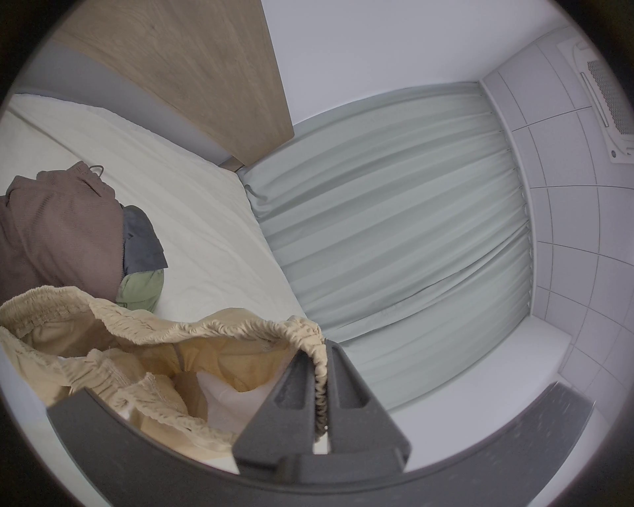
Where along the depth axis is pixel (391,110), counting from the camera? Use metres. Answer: Roughly 0.917 m
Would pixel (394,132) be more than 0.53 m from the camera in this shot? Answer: Yes
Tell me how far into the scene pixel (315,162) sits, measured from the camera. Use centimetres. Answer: Roughly 103.4 cm
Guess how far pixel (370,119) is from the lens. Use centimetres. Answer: Roughly 94.0 cm
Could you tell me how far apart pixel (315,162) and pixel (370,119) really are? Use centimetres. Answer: Roughly 49.2 cm
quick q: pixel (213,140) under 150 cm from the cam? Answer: Yes
